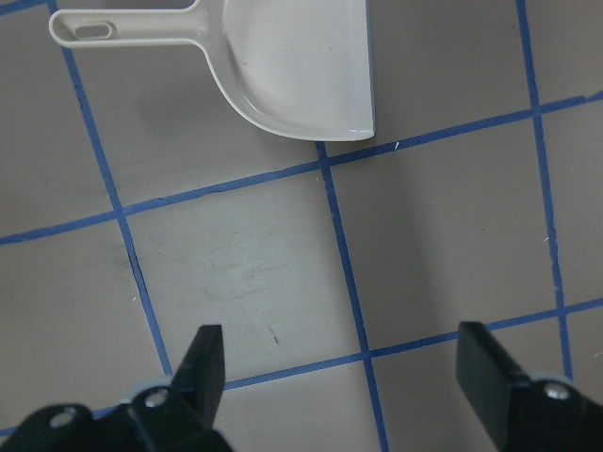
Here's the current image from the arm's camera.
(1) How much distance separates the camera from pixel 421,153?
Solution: Depth: 47.5 cm.
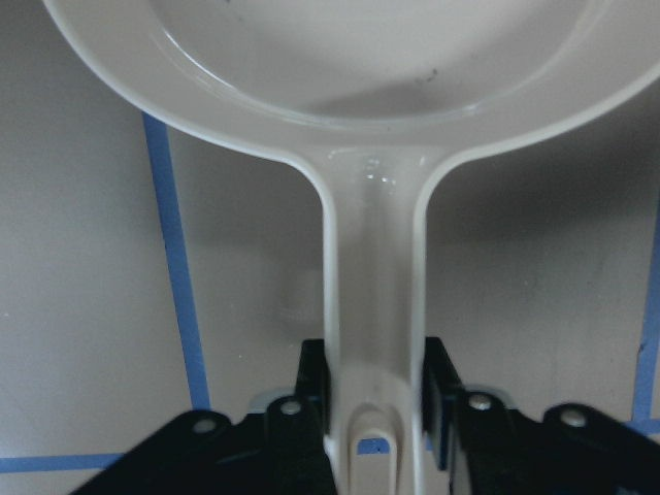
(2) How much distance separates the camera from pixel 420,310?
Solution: Depth: 15.5 cm.
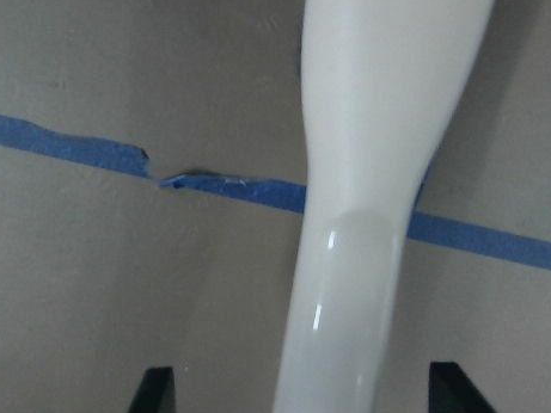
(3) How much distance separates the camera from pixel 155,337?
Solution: Depth: 20.3 cm.
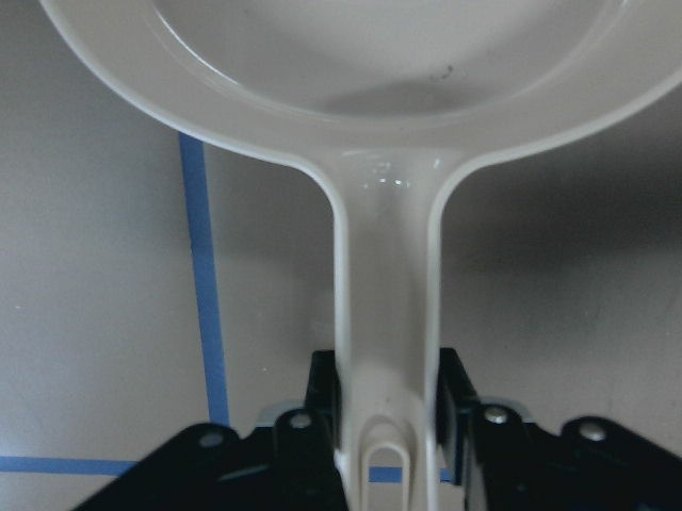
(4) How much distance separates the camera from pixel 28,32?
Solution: Depth: 19.0 cm.
